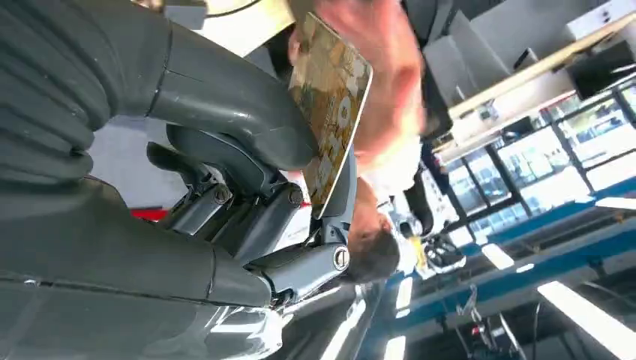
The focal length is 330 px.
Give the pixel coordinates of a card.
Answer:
[331, 105]

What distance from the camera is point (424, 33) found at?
1174 millimetres

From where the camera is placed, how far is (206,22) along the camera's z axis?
0.547 metres
